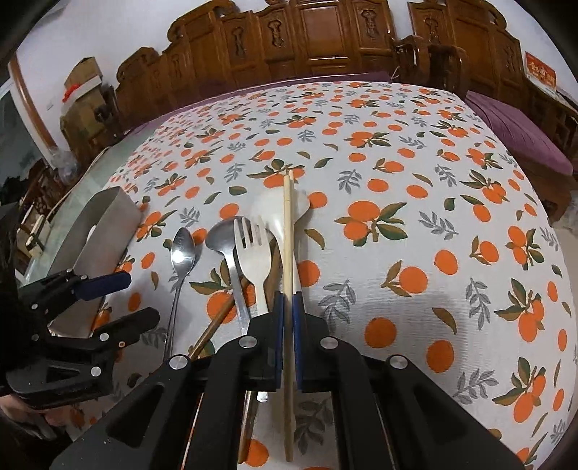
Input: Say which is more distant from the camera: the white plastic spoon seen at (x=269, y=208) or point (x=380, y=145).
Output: point (x=380, y=145)
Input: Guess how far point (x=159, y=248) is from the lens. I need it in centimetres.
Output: 21.4
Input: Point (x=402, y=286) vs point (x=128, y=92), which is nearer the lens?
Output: point (x=402, y=286)
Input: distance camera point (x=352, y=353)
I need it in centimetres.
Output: 7.1
